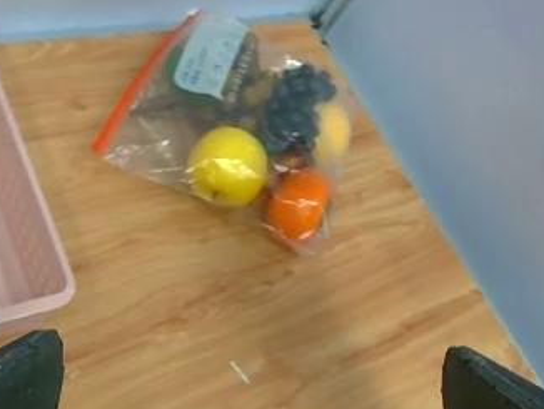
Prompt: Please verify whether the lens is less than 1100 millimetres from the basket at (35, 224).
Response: Yes

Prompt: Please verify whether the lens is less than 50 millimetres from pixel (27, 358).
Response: No

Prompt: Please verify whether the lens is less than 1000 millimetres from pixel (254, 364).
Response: Yes

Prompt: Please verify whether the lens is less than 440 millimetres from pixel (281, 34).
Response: No

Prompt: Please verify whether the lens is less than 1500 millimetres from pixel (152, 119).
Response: Yes

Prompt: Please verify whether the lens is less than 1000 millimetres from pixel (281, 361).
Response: Yes

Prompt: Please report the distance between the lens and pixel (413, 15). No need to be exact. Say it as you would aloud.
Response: Nine hundred thirteen millimetres

